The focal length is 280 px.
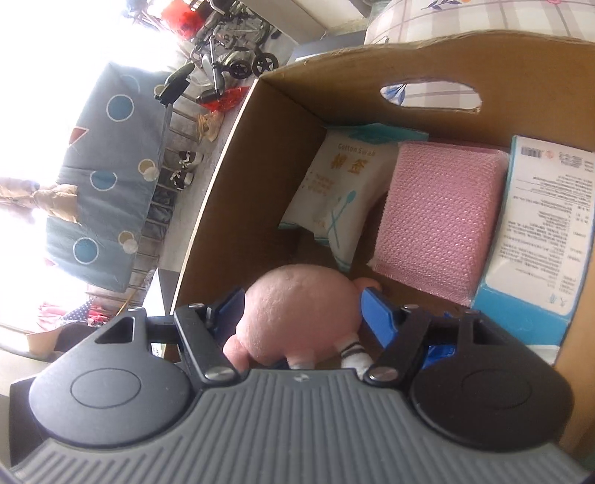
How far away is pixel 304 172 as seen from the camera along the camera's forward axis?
30.0 centimetres

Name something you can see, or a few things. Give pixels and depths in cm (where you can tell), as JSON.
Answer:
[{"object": "white cotton-swab packet", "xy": [335, 194], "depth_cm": 25.5}, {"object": "pink mesh sponge pack", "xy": [443, 212]}]

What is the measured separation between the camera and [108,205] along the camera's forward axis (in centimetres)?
201.7

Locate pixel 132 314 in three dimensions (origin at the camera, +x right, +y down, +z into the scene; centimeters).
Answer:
(-5.6, 2.8, 7.7)

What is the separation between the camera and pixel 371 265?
0.778 feet

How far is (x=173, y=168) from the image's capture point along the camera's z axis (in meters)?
2.333

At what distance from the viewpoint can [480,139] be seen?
0.622 ft

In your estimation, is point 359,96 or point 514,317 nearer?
point 514,317

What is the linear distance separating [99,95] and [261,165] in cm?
228.1

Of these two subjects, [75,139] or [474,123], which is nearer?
[474,123]

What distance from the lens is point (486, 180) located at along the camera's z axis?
166 millimetres

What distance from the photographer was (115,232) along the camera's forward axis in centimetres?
214.3

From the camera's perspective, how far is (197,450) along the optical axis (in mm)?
35

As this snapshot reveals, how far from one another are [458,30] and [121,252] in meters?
2.791

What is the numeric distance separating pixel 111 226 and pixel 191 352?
2.642 m

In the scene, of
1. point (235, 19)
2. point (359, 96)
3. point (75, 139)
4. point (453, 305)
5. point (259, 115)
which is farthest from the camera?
point (75, 139)

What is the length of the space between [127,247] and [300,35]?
226.6 cm

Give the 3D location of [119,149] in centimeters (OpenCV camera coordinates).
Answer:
(-152.0, -66.2, 190.6)
